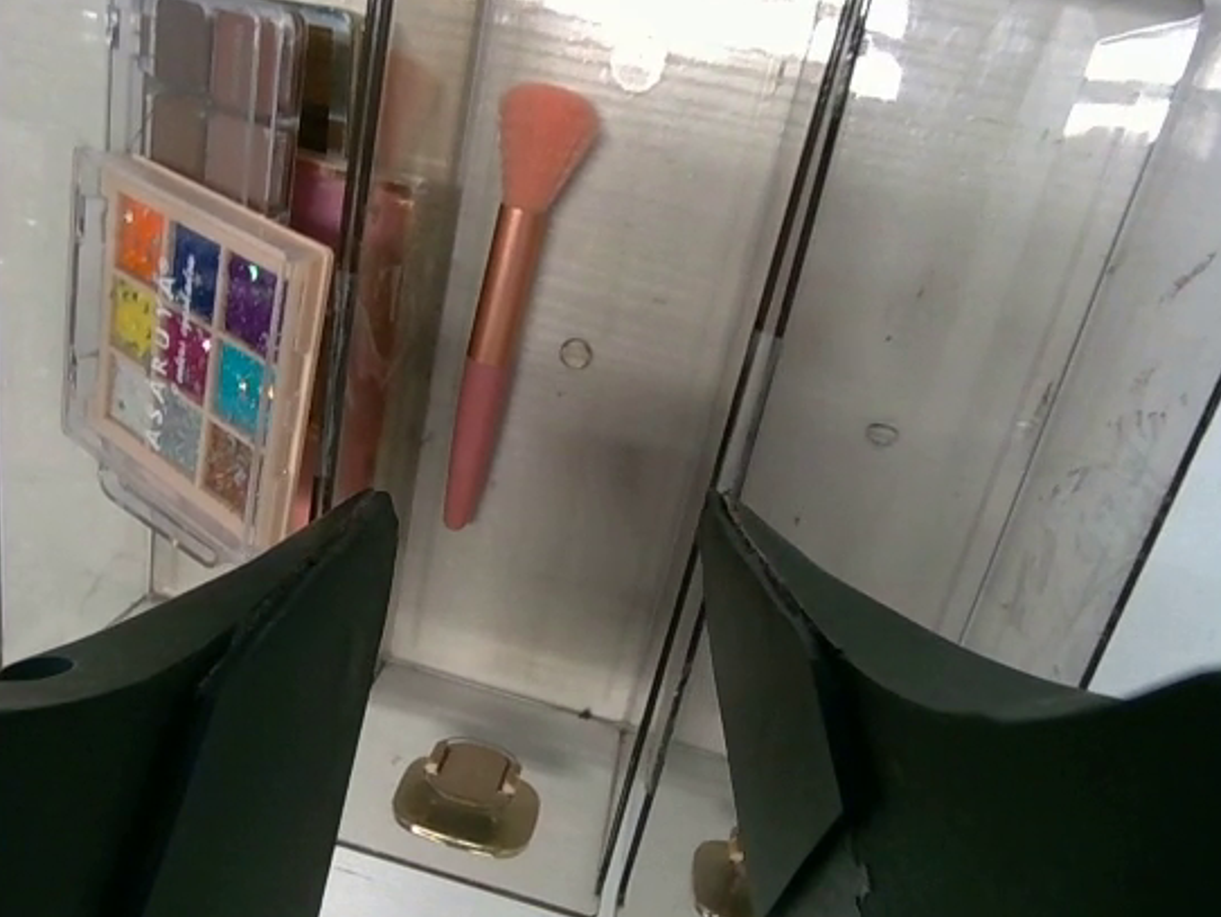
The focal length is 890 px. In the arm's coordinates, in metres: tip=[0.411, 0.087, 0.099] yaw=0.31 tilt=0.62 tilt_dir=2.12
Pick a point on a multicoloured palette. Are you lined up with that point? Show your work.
Multicoloured palette: pixel (210, 294)
Going straight down, the gripper lands at: (613, 389)
Error right in the image: about -0.077 m
Error up in the image: about 0.030 m
Image right, in the arm's axes = (cos(yaw), sin(yaw)) = (cos(0.31), sin(0.31)) = (0.952, 0.305)
Image up, in the arm's axes = (-sin(yaw), cos(yaw)) = (-0.305, 0.952)
Move = error right * image right + error up * image up = -0.077 * (0.952, 0.305) + 0.030 * (-0.305, 0.952) = (-0.082, 0.005) m
Target = tip + move = (0.411, 0.087) + (-0.082, 0.005) = (0.329, 0.092) m
Distance to move = sqrt((-0.082)^2 + 0.005^2) = 0.082 m
Lined up (within 0.02 m)? 0.082 >= 0.02, so no
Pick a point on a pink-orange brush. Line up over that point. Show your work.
Pink-orange brush: pixel (546, 120)
Going straight down, the gripper lands at: (613, 389)
Error right in the image: about -0.015 m
Error up in the image: about 0.066 m
Image right, in the arm's axes = (cos(yaw), sin(yaw)) = (cos(0.31), sin(0.31)) = (0.952, 0.305)
Image up, in the arm's axes = (-sin(yaw), cos(yaw)) = (-0.305, 0.952)
Move = error right * image right + error up * image up = -0.015 * (0.952, 0.305) + 0.066 * (-0.305, 0.952) = (-0.034, 0.058) m
Target = tip + move = (0.411, 0.087) + (-0.034, 0.058) = (0.377, 0.145) m
Distance to move = sqrt((-0.034)^2 + 0.058^2) = 0.067 m
Already lined up (within 0.02 m)? 0.067 >= 0.02, so no
